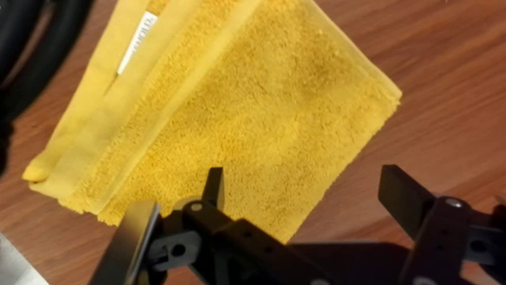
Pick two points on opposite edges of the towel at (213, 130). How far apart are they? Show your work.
Actual span ≈ 15.6 cm
Edge pixels: (131, 60), (309, 212)
Span in the image = √((309 − 131)² + (212 − 60)²) = 234 px
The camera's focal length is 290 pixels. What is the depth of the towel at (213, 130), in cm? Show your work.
Distance from the camera = focal length × actual span ÷ span in the image = 290 × 15.6 ÷ 234 = 19.3 cm
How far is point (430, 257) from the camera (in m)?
0.077
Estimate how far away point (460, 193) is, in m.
0.234
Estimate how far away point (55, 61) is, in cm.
18.0
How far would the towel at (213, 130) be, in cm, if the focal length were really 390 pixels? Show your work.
Distance from the camera = focal length × actual span ÷ span in the image = 390 × 15.6 ÷ 234 = 26.0 cm
